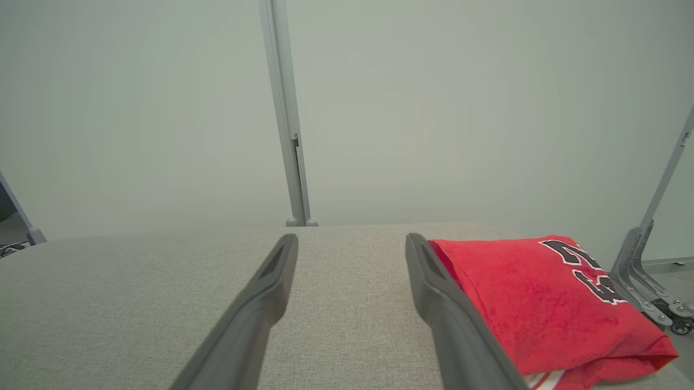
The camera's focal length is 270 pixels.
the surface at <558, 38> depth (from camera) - 58.4 cm
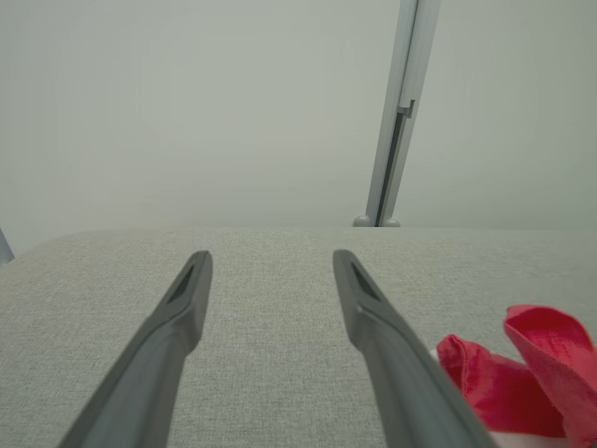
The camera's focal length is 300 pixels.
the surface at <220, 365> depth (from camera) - 21.1 cm
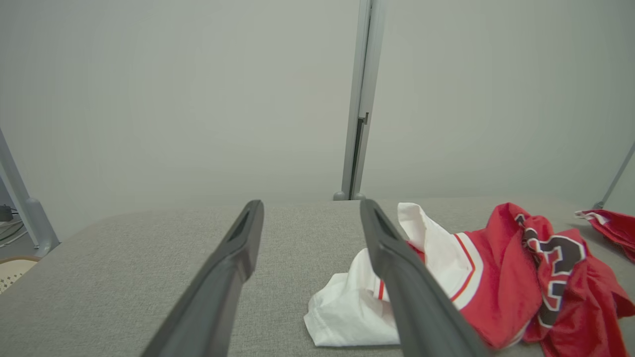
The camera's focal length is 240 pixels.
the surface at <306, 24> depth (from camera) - 61.3 cm
